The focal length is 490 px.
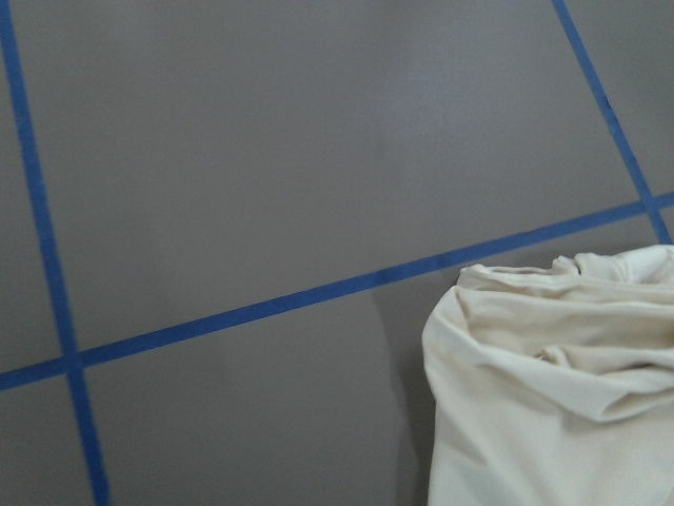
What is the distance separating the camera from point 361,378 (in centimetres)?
30.3

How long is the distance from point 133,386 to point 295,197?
152 mm

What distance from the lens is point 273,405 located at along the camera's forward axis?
295 millimetres

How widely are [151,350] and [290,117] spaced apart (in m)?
0.18

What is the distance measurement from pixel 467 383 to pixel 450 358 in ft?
0.06

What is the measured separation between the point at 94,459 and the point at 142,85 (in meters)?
0.24

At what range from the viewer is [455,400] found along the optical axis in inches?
11.62

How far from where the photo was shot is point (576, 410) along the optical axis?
11.87 inches

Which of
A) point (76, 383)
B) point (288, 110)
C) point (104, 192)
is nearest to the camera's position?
point (76, 383)

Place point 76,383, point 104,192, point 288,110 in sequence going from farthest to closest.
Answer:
point 288,110
point 104,192
point 76,383

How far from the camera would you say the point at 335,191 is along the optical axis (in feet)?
1.08

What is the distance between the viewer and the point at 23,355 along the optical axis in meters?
0.29

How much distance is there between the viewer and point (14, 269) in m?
0.30

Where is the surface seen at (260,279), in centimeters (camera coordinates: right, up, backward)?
(-4.9, -1.5, -31.0)

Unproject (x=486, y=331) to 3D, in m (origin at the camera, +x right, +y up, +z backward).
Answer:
(0.095, -0.048, -0.314)

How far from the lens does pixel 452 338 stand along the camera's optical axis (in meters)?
0.30

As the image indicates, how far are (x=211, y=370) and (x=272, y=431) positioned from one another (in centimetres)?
5.2

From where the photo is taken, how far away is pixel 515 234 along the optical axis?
0.33 metres

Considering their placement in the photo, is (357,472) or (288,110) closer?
(357,472)

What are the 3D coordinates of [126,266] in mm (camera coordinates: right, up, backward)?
(-131, -6, -304)

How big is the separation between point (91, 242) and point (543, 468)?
1.008 ft

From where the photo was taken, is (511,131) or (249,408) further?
(511,131)

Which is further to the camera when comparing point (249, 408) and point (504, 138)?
point (504, 138)
